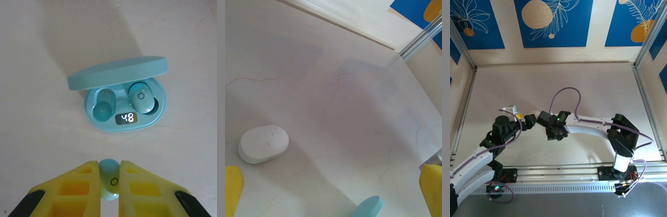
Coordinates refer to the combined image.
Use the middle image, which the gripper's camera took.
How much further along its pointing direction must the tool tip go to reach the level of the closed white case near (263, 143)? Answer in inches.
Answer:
~3.9 inches.
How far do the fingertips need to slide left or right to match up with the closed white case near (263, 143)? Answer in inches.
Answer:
Left 3.0 inches.
